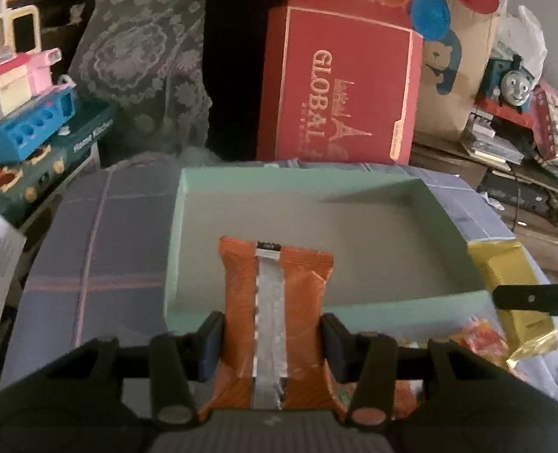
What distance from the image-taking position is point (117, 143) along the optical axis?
1.00 metres

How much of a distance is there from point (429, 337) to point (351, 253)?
0.503 feet

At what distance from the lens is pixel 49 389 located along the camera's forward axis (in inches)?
2.18

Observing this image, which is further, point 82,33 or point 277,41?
point 82,33

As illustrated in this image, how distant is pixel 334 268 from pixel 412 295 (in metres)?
0.11

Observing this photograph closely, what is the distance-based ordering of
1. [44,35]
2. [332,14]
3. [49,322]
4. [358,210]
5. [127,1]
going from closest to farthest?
[49,322]
[358,210]
[332,14]
[44,35]
[127,1]

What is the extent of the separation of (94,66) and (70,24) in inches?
10.65

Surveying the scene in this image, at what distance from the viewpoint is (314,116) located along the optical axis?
2.145ft

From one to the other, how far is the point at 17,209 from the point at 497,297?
2.503 ft

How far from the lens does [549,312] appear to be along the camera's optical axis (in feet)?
0.51

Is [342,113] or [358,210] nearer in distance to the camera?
[358,210]

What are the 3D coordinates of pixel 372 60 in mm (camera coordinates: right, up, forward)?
(197, 348, 612)

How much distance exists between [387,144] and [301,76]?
0.24 metres

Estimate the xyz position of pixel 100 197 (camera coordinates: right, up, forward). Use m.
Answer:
(-0.282, 0.049, 0.466)

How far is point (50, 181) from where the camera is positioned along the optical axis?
609 mm

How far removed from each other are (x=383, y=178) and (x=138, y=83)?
76.3 cm

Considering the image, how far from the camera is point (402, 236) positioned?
1.572ft

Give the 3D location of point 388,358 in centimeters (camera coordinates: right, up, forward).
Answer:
(3.0, -3.5, 8.0)

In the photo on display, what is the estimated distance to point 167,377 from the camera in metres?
0.07

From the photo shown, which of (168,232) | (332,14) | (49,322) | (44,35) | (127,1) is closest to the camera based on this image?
(49,322)

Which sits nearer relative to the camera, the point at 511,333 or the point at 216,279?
the point at 511,333

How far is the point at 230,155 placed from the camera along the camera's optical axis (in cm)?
95.6

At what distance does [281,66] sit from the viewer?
0.61 m
